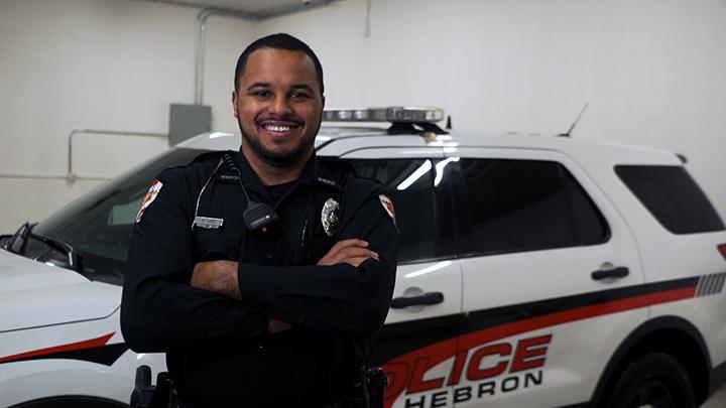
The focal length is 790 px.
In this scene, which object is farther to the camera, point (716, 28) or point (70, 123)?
point (70, 123)

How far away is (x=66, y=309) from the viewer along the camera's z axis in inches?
82.7

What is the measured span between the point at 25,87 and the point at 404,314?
8.36 m

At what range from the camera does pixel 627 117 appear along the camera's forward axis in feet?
19.4

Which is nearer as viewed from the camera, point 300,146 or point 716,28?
point 300,146

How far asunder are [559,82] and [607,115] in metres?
0.57

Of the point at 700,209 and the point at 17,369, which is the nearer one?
the point at 17,369

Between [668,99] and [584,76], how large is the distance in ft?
2.61

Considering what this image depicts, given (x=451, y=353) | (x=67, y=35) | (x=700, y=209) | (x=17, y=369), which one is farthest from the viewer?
(x=67, y=35)

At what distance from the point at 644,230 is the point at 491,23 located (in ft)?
13.6

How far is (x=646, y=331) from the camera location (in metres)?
3.26

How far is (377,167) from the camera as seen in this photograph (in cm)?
284

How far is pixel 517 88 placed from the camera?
6801mm

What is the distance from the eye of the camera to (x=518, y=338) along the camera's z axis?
2895mm

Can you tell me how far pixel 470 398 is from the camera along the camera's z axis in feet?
9.18

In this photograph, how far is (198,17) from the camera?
10781mm

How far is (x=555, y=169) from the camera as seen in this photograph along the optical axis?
10.6 feet

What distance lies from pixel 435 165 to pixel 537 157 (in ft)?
1.80

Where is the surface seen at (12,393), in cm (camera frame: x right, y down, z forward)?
(-88, 48, 198)

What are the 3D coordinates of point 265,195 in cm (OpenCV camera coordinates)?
(-21, -2, 172)

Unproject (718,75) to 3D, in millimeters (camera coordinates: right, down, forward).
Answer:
(2404, -873, 5320)

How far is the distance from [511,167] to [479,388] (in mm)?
886

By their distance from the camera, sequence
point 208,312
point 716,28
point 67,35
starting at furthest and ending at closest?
1. point 67,35
2. point 716,28
3. point 208,312
